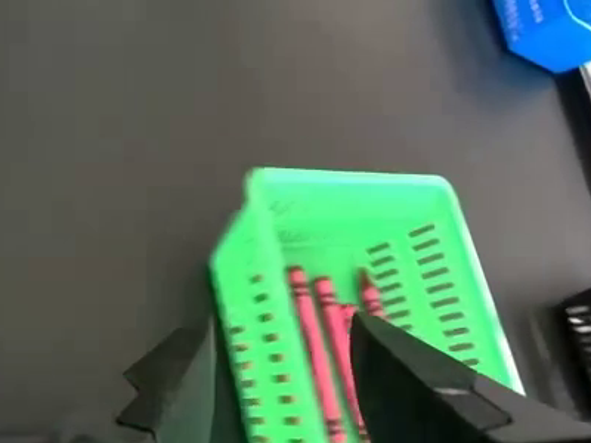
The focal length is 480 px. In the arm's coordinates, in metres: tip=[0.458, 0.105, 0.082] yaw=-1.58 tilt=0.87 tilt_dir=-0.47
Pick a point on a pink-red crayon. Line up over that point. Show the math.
Pink-red crayon: at (308, 316)
Spot straight below the gripper: (161, 391)
Offset right in the image: about 0.064 m
Offset up in the image: about 0.036 m
Image right, in the arm's axes = (cos(yaw), sin(yaw)) = (cos(-1.58), sin(-1.58)) = (-0.009, -1.000)
Image up, in the arm's axes = (-sin(yaw), cos(yaw)) = (1.000, -0.009)
Move = offset right * image right + offset up * image up = 0.064 * (-0.009, -1.000) + 0.036 * (1.000, -0.009) = (0.035, -0.064) m
Goal = tip + move = (0.458, 0.105) + (0.035, -0.064) = (0.493, 0.041) m
Distance to move = sqrt(0.035^2 + (-0.064)^2) = 0.073 m
Already lined up (within 0.02 m)? 0.073 >= 0.02, so no
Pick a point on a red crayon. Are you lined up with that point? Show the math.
Red crayon: at (370, 293)
Spot straight below the gripper: (161, 391)
Offset right in the image: about 0.104 m
Offset up in the image: about 0.054 m
Image right, in the arm's axes = (cos(yaw), sin(yaw)) = (cos(-1.58), sin(-1.58)) = (-0.009, -1.000)
Image up, in the arm's axes = (-sin(yaw), cos(yaw)) = (1.000, -0.009)
Move = offset right * image right + offset up * image up = 0.104 * (-0.009, -1.000) + 0.054 * (1.000, -0.009) = (0.053, -0.104) m
Goal = tip + move = (0.458, 0.105) + (0.053, -0.104) = (0.511, 0.001) m
Distance to move = sqrt(0.053^2 + (-0.104)^2) = 0.117 m
Lined up (within 0.02 m)? 0.117 >= 0.02, so no
